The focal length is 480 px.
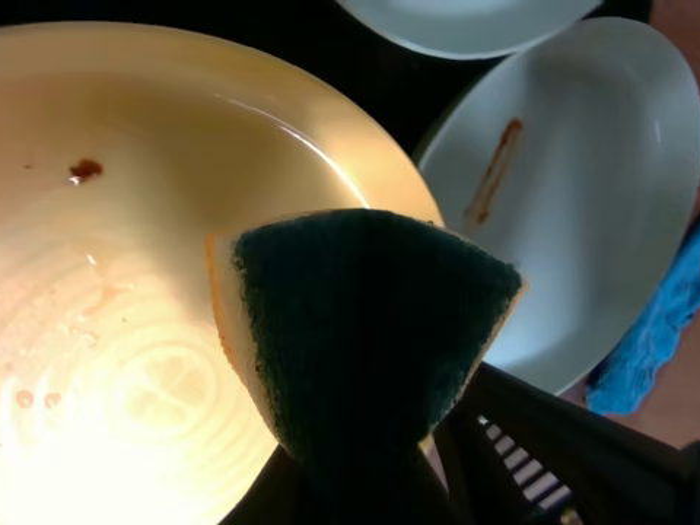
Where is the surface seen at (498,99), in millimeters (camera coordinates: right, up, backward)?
(56, 61, -179)

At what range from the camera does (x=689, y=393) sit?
70.5cm

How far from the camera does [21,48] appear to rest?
8.2 cm

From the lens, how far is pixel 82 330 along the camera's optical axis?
0.383ft

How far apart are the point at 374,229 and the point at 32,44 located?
0.069 metres

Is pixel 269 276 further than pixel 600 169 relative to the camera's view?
No

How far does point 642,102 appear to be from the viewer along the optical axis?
217 mm

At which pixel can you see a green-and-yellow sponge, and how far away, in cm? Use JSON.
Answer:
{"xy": [371, 321], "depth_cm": 6.9}

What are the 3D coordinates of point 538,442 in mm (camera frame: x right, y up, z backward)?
(58, -55, -145)

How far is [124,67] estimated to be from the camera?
9.3 centimetres

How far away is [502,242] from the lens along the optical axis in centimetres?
21.8

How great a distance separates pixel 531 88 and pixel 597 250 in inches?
4.37

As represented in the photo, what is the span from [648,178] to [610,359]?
27.7cm

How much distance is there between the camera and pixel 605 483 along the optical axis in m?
0.132

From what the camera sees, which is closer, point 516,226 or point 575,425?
point 575,425

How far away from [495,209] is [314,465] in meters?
0.165

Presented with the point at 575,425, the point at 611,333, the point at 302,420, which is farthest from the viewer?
the point at 611,333

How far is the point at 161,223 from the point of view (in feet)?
0.385
